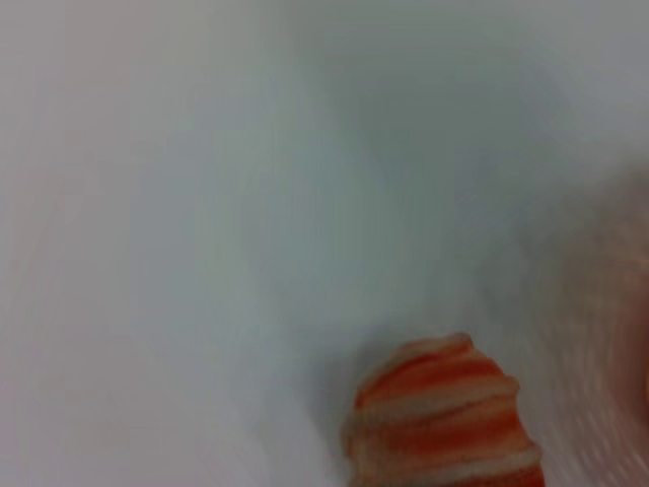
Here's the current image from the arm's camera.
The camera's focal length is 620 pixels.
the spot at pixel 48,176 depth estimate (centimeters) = 22.4
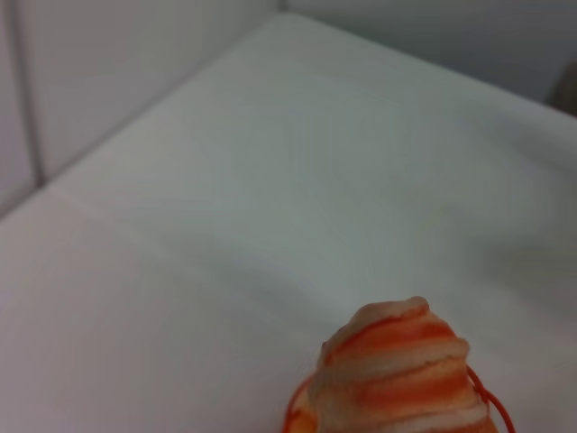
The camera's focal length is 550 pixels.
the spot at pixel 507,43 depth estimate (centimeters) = 63.8
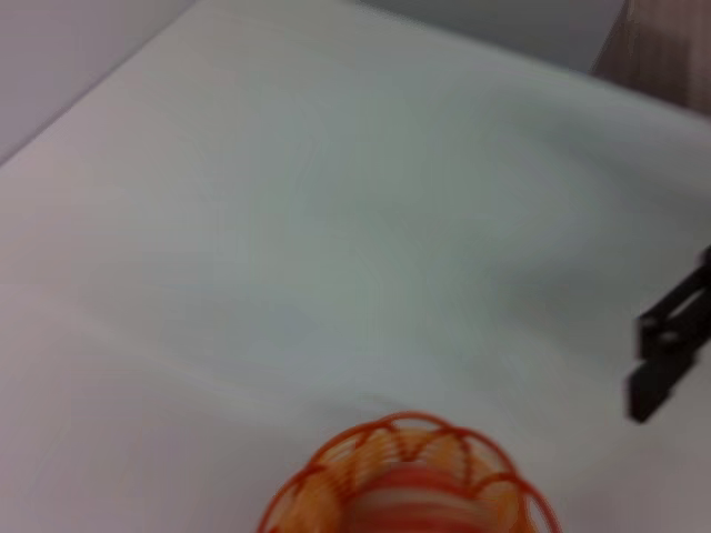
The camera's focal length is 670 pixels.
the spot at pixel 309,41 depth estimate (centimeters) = 55.2
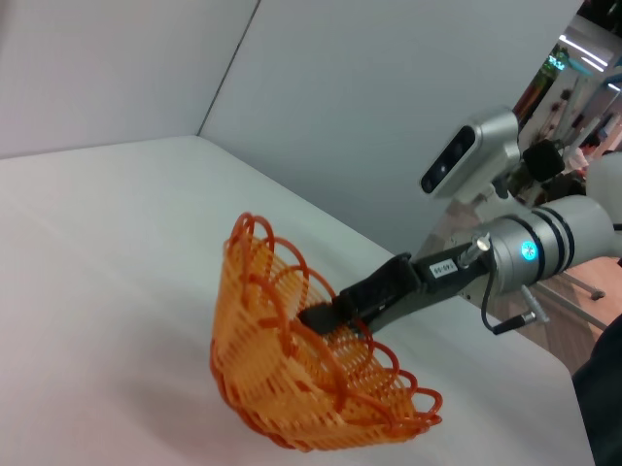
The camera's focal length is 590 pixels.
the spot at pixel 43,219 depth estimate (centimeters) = 45.0
